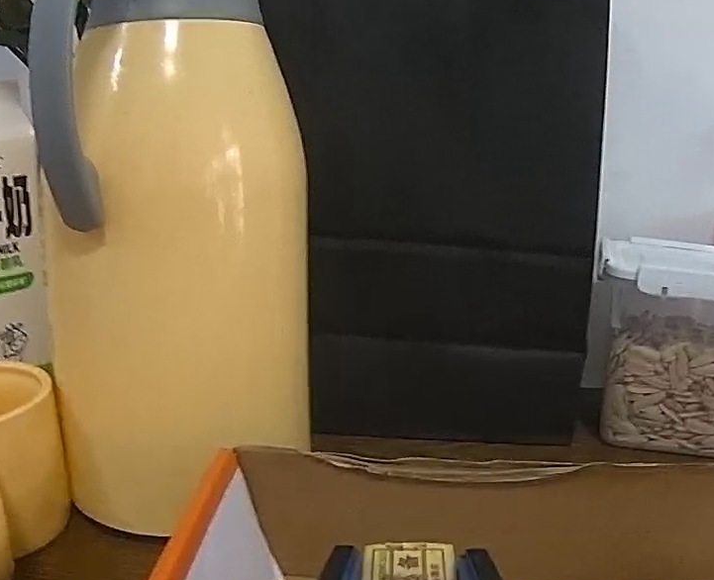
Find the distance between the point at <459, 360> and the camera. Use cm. 46.5cm
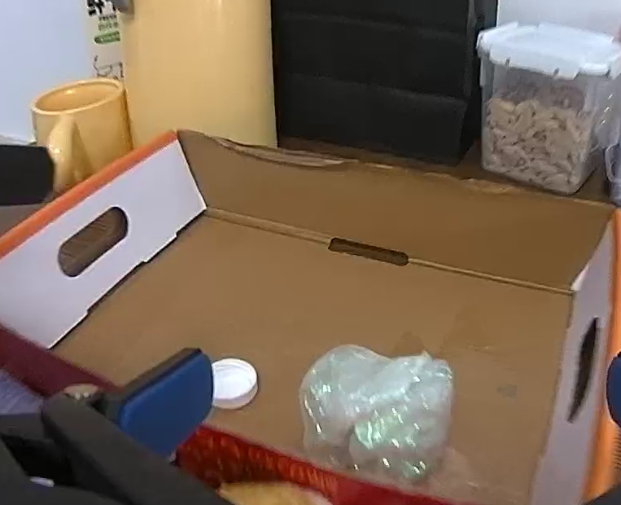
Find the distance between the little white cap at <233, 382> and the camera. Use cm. 31.5cm
